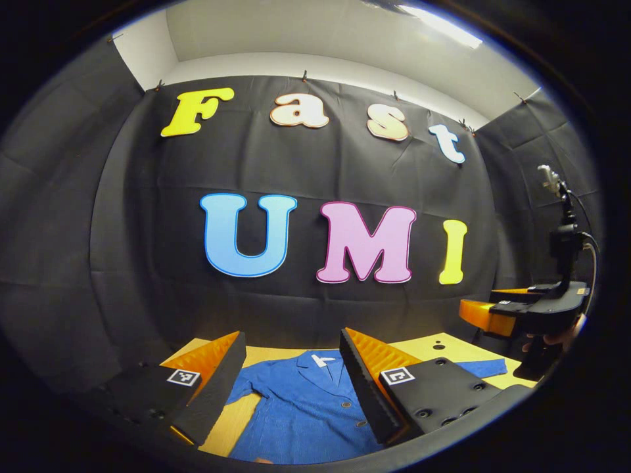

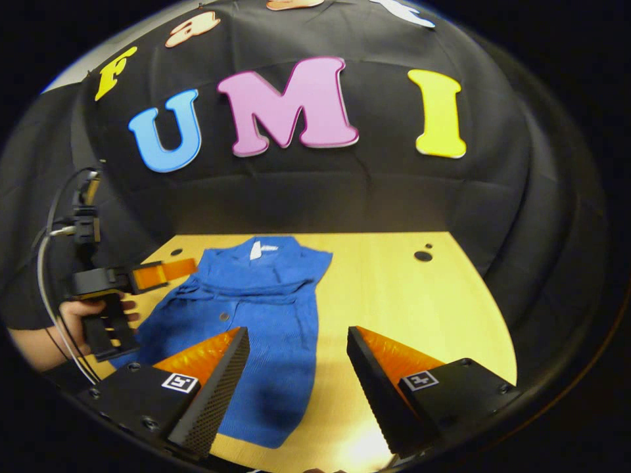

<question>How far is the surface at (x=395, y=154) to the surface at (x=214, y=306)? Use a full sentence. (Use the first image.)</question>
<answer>The distance from the surface at (x=395, y=154) to the surface at (x=214, y=306) is 97.4 centimetres.</answer>
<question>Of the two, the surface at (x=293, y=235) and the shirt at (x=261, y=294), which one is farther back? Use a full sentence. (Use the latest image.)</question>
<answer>Out of the surface at (x=293, y=235) and the shirt at (x=261, y=294), the one further from the camera is the surface at (x=293, y=235).</answer>
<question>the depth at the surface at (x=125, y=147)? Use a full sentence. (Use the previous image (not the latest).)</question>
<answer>The surface at (x=125, y=147) sits 53.5 centimetres from the camera.</answer>
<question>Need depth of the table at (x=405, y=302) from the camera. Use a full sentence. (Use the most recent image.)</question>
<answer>The distance from the camera to the table at (x=405, y=302) is 39.5 centimetres.</answer>
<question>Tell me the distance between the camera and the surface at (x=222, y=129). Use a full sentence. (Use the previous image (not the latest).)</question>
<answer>The surface at (x=222, y=129) has a depth from the camera of 66.5 centimetres.</answer>
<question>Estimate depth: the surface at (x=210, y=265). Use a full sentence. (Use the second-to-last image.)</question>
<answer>Seen from the camera, the surface at (x=210, y=265) lies at a depth of 64.8 centimetres.</answer>
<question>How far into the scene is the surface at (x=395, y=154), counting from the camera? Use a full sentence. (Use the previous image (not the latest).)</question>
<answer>The picture puts the surface at (x=395, y=154) at a depth of 76.9 centimetres.</answer>
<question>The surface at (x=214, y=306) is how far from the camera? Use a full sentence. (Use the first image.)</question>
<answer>The z-distance from the camera to the surface at (x=214, y=306) is 64.7 centimetres.</answer>
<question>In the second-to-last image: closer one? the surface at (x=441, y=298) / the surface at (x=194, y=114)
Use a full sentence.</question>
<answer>Of the surface at (x=441, y=298) and the surface at (x=194, y=114), the lower depth value goes to the surface at (x=194, y=114).</answer>
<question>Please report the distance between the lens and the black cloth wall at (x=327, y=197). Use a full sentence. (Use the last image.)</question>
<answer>The scene depth at the black cloth wall at (x=327, y=197) is 62.1 centimetres.</answer>
